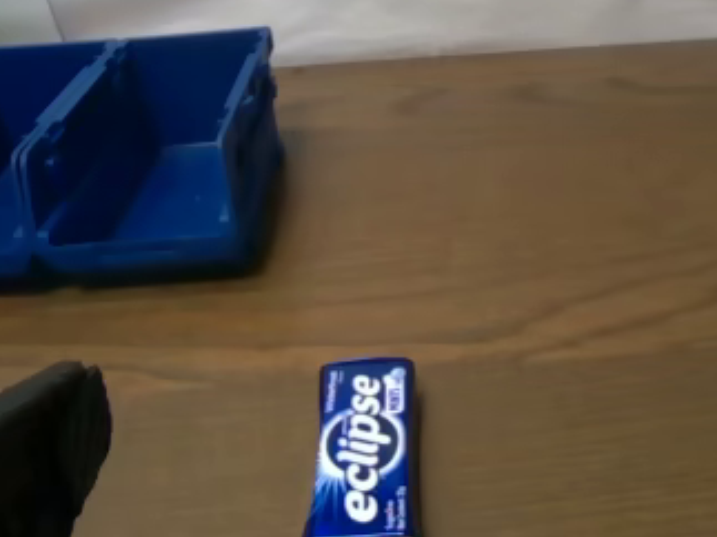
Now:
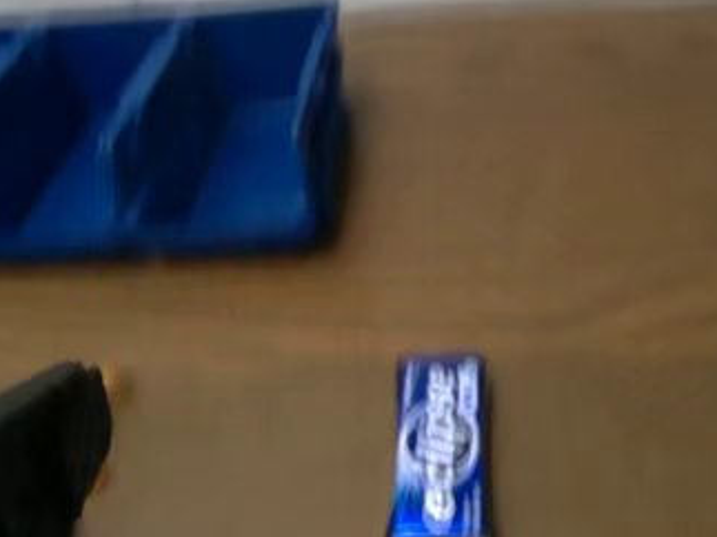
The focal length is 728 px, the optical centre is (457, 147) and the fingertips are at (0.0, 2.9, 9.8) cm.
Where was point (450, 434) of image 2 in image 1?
[373, 436]
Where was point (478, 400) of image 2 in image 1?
[405, 402]
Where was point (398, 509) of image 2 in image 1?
[317, 511]
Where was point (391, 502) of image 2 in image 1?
[310, 505]
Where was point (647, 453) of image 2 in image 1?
[578, 451]
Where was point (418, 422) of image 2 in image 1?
[340, 425]
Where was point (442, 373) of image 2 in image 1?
[367, 377]
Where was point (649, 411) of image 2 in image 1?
[581, 411]
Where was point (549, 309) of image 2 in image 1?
[480, 320]
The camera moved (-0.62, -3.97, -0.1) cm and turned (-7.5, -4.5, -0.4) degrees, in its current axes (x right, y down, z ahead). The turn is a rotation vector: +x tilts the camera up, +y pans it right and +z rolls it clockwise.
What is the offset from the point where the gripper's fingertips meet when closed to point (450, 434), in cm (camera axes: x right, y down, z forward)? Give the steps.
Same point in image 1: (373, 436)
Lens distortion: small
With the camera's turn undone = (373, 436) rotated by (7.5, 4.5, 0.4) degrees = (431, 329)
Shift in y = 329 - 434 = -105 px
Pixels from centre = 329 - 147 = 182 px
Depth = (focal length × move down - pixels from centre × move ahead) / shift = (728 × (-3.97) - 182 × (-0.1)) / (-105) = (-2890.16 - (-18.2)) / (-105) = -2871.96 / (-105) = 27.4 cm
Right of the camera = (x - centre x) × depth / focal length = (450 - 457) × 27.4 / 728 = -0.3 cm
Down from the camera = (y - centre y) × depth / focal length = (434 - 147) × 27.4 / 728 = 10.8 cm
Offset = (right, down, depth) - fingertips = (-0.3, 10.8, 27.4) - (0.0, 2.9, 9.8) = (-0.3, 7.9, 17.6) cm
Would the fingertips close on that exact spot? no
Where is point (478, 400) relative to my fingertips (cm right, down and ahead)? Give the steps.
Same point in image 1: (405, 402)
Lens distortion: small
With the camera's turn undone = (405, 402) rotated by (7.5, 4.5, 0.4) degrees = (462, 298)
Shift in y = 298 - 400 = -102 px
Pixels from centre = 298 - 147 = 151 px
Depth = (focal length × move down - pixels from centre × move ahead) / shift = (728 × (-3.97) - 151 × (-0.1)) / (-102) = (-2890.16 - (-15.1)) / (-102) = -2875.06 / (-102) = 28.2 cm
Right of the camera = (x - centre x) × depth / focal length = (478 - 457) × 28.2 / 728 = 0.8 cm
Down from the camera = (y - centre y) × depth / focal length = (400 - 147) × 28.2 / 728 = 9.8 cm
Offset = (right, down, depth) - fingertips = (0.8, 9.8, 28.2) - (0.0, 2.9, 9.8) = (0.8, 6.9, 18.4) cm
Would the fingertips close on that exact spot? no
